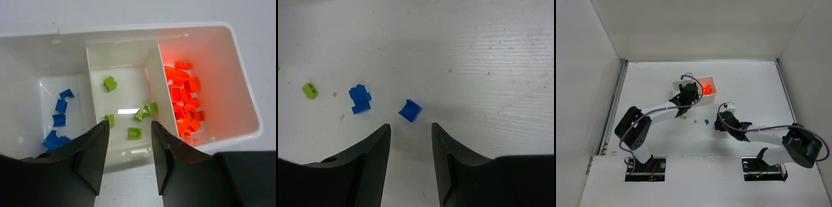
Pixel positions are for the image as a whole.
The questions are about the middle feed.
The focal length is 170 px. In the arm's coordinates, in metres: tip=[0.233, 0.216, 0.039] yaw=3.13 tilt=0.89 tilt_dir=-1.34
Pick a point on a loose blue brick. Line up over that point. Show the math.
Loose blue brick: at (410, 110)
Where the gripper would land: (417, 124)
Gap right in the image ≈ -0.005 m
Gap up in the image ≈ 0.013 m
Image right, in the arm's axes = (cos(yaw), sin(yaw)) = (cos(3.13), sin(3.13)) = (-1.000, 0.012)
Image up, in the arm's axes = (-sin(yaw), cos(yaw)) = (-0.012, -1.000)
Move = gap right × image right + gap up × image up = -0.005 × (-1.000, 0.012) + 0.013 × (-0.012, -1.000) = (0.005, -0.013) m
Target = tip + move = (0.233, 0.216) + (0.005, -0.013) = (0.238, 0.203) m
Length of the move = √(0.005² + (-0.013)²) = 0.014 m
Already lined up (within 0.02 m)? 0.014 < 0.02, so yes
